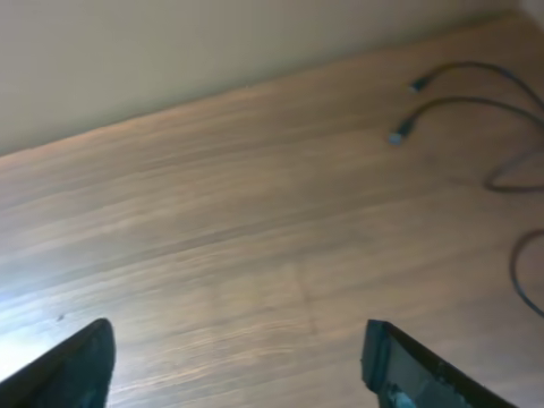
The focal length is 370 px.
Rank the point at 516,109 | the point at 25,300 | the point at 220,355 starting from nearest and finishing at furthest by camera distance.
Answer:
the point at 220,355
the point at 25,300
the point at 516,109

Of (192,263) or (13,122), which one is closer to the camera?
(192,263)

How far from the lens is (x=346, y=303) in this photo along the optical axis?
1.437 feet

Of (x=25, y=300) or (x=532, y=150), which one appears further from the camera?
(x=532, y=150)

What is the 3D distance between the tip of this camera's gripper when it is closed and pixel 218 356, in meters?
0.355

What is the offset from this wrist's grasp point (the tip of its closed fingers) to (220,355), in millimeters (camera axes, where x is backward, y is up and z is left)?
(-322, -139, 52)

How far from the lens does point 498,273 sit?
0.449 metres

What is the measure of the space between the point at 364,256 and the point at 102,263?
334 millimetres

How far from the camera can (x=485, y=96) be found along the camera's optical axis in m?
0.555

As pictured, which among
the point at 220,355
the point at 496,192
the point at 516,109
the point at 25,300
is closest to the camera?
the point at 220,355

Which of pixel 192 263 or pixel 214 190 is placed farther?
pixel 214 190

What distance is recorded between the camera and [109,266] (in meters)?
0.461

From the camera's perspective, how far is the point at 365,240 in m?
0.469

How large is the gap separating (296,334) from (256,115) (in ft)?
1.038

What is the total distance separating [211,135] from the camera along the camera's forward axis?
0.541 meters

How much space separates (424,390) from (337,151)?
47.0 cm

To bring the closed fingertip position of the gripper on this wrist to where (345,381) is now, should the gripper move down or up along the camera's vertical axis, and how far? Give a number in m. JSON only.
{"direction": "down", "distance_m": 0.158}

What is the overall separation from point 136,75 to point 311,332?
0.417 meters

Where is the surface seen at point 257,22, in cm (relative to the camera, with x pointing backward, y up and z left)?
(-50.0, 24.9, 2.0)

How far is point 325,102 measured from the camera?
559mm

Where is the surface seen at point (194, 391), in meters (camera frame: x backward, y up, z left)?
(-0.401, -0.209, 0.087)

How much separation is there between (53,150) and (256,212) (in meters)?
0.331

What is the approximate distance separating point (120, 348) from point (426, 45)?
2.049 feet

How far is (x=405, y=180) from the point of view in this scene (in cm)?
50.3

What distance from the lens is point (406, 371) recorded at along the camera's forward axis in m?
0.078

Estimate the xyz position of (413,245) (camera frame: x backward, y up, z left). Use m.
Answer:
(-0.465, -0.051, -0.172)

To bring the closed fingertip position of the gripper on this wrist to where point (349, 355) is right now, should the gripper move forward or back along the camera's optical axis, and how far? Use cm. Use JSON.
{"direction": "forward", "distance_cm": 32.0}
